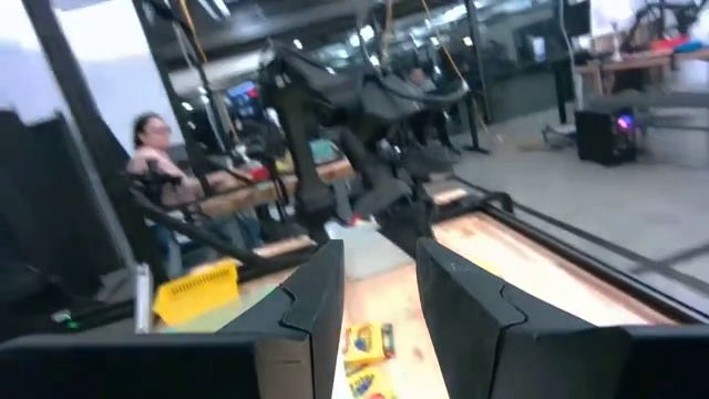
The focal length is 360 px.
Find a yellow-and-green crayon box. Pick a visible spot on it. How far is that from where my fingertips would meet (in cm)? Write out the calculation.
Where the fingertips would meet: at (387, 259), depth ≈ 10.9 cm
Yellow-and-green crayon box: at (360, 380), depth ≈ 42.2 cm
Ahead = object depth − fingertip depth = 42.2 − 10.9 = 31.3 cm
Right of the fingertips ≈ -0.1 cm
Down from the fingertips ≈ 19.7 cm
Straight-line distance = √(ahead² + right² + down²) = √(31.3² + (-0.1)² + 19.7²) = 37.0 cm
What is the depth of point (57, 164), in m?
3.280
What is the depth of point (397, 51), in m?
4.672
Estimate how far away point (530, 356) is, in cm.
5.3
